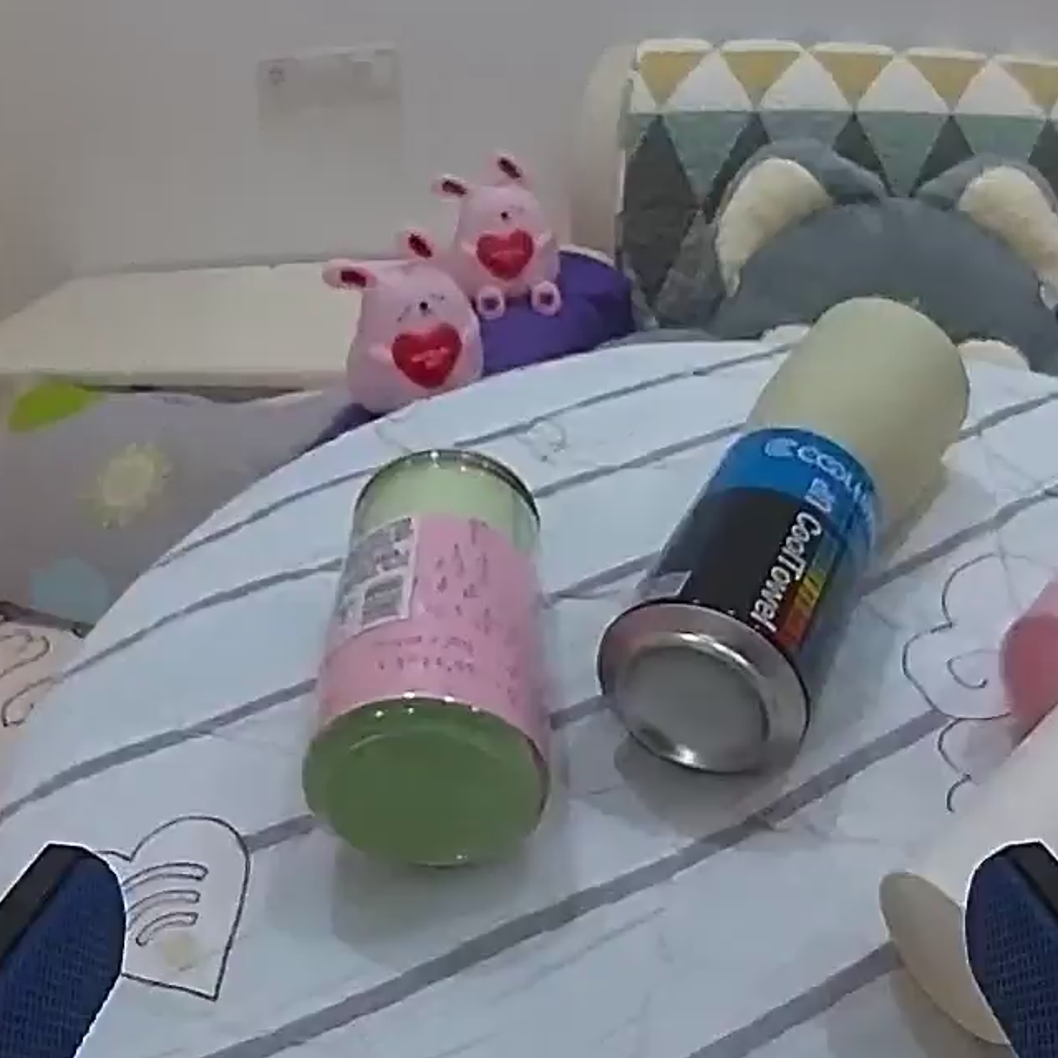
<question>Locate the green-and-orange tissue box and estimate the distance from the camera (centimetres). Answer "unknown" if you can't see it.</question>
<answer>unknown</answer>
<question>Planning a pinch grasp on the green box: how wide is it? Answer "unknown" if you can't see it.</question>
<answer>unknown</answer>
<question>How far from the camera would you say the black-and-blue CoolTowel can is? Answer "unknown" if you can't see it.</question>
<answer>Close to 29.3 centimetres.</answer>
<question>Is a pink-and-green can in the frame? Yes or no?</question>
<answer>Yes</answer>
